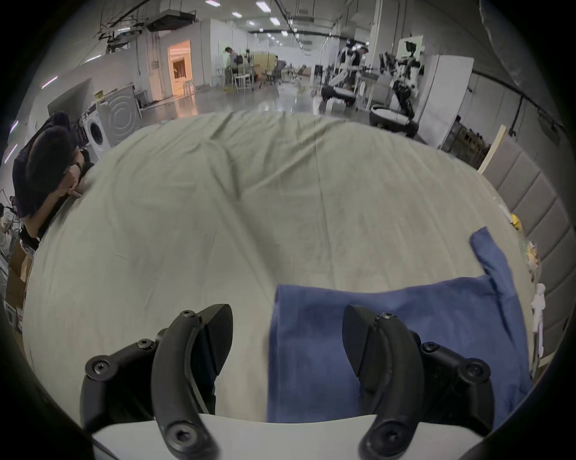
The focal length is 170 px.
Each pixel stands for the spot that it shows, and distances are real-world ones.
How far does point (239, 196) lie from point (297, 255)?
0.395 ft

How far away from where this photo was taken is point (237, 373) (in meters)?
0.11

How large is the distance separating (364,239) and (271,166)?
19.5 cm

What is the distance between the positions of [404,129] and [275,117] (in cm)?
223.2

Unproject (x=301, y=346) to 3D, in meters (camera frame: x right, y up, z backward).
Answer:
(0.011, -0.098, -0.123)

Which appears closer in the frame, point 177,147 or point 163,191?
point 163,191

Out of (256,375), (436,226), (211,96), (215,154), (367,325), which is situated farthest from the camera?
(211,96)

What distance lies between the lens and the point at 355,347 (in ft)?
0.25

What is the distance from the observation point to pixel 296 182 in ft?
0.85

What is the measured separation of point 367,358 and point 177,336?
8.6 centimetres

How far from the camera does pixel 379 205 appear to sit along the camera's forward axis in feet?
0.80

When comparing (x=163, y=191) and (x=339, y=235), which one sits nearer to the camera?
(x=339, y=235)

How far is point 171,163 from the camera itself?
0.29 m

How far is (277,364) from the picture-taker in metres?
0.11

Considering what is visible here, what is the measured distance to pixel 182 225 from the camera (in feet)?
0.65

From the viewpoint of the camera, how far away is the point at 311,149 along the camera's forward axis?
1.106 ft

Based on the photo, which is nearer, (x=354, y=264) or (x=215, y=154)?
(x=354, y=264)

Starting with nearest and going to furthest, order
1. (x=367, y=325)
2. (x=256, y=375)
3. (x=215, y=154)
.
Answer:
(x=367, y=325) < (x=256, y=375) < (x=215, y=154)

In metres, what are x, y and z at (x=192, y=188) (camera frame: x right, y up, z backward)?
(-0.154, 0.068, -0.242)

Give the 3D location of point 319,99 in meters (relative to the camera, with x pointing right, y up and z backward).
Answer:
(0.658, 2.745, -2.856)

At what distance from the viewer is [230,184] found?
24.9 cm

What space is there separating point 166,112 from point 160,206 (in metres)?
4.72

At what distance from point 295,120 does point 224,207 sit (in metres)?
0.40
